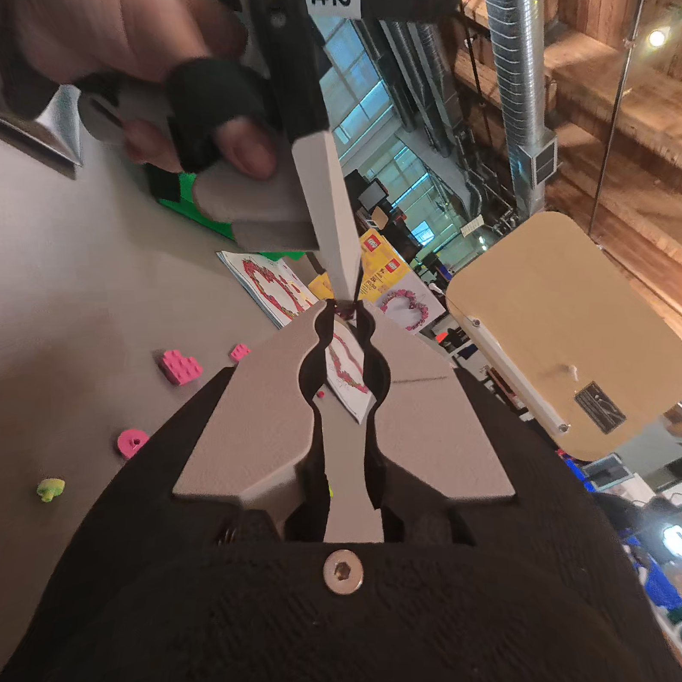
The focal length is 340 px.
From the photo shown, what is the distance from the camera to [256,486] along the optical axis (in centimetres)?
6.7

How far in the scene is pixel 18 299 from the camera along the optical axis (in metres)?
0.179

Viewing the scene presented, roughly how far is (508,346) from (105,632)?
21.70 inches

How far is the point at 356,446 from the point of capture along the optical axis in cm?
35.3

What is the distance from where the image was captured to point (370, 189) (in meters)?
3.901

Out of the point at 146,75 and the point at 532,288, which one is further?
the point at 532,288

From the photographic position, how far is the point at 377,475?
74 mm

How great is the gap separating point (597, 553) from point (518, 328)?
0.518m

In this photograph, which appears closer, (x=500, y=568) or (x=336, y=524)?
(x=500, y=568)

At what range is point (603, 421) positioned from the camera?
1.636ft

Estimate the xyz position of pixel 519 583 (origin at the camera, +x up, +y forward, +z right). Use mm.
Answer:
(-34, 49, 25)

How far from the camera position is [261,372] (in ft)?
0.313

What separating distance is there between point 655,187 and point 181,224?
17.135 ft

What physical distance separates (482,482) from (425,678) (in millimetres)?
33

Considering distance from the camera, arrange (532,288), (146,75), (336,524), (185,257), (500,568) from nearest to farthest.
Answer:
(500,568)
(146,75)
(336,524)
(185,257)
(532,288)

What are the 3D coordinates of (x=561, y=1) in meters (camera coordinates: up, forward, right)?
(3.258, 3.181, 2.113)

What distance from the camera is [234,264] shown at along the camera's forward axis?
1.288 feet

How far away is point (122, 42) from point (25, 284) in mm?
134

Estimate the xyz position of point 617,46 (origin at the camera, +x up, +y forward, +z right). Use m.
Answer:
(2.690, 3.023, 2.513)

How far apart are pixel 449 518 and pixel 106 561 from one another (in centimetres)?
5.7

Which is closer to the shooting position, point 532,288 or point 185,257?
point 185,257

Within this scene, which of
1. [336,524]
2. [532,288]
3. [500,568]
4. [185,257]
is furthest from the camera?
[532,288]

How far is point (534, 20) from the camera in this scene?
102.57 inches
